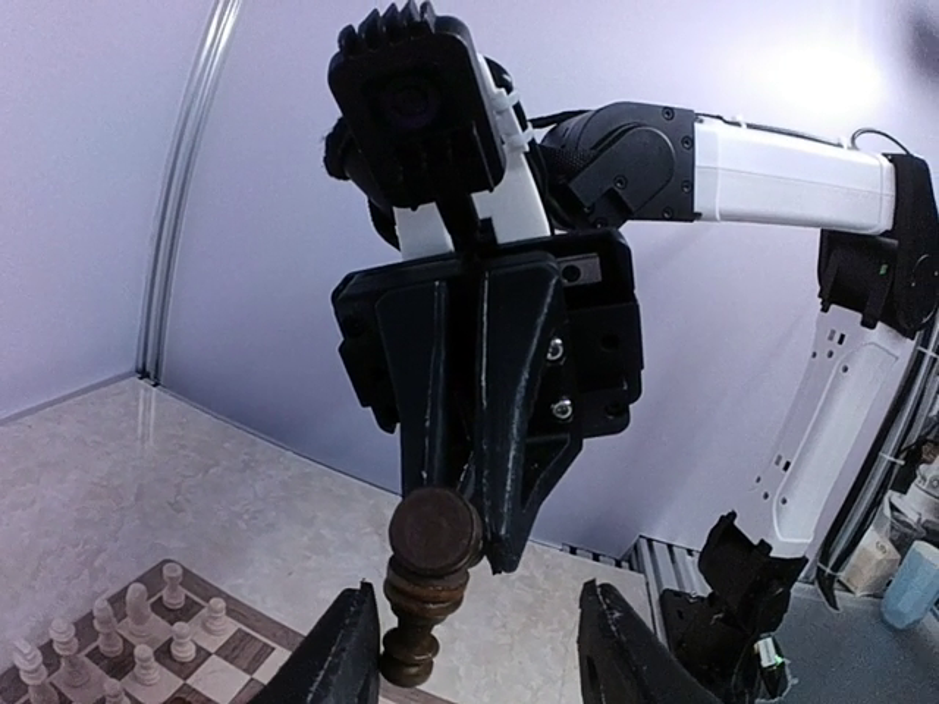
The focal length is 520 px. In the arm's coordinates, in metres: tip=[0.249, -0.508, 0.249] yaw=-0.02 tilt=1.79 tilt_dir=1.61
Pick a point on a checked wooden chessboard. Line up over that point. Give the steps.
Checked wooden chessboard: pixel (232, 663)
Going straight down, the gripper lands: below the picture
Offset right in the picture ≈ -0.099 m
Offset up in the picture ≈ 0.129 m
Picture right, in the arm's axes = (cos(yaw), sin(yaw)) = (cos(-0.02), sin(-0.02)) = (1.000, -0.020)
Picture up, in the arm's axes = (-sin(yaw), cos(yaw)) = (0.020, 1.000)
Move = offset right · picture right + offset up · picture up = -0.099 · (1.000, -0.020) + 0.129 · (0.020, 1.000) = (-0.096, 0.131) m
Goal = tip + move = (0.249, -0.508) + (-0.096, 0.131) = (0.153, -0.377) m
Length of the move = √((-0.096)² + 0.131²) = 0.162 m
Lined up before the move (within 0.02 m)? 0.162 ≥ 0.02, so no
